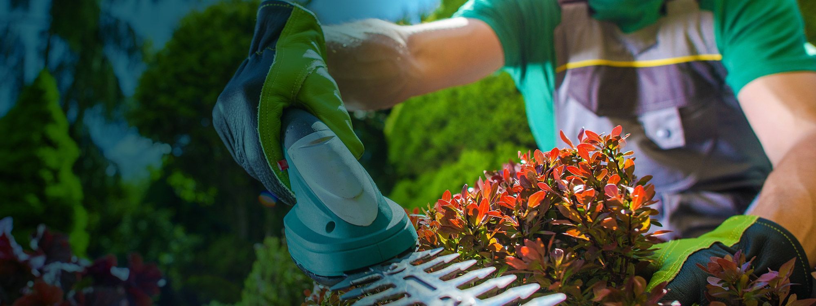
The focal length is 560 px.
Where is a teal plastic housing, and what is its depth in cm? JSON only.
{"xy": [322, 221], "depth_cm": 49.2}
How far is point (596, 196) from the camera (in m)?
0.50
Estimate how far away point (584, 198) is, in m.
0.49
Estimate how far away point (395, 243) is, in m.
0.49
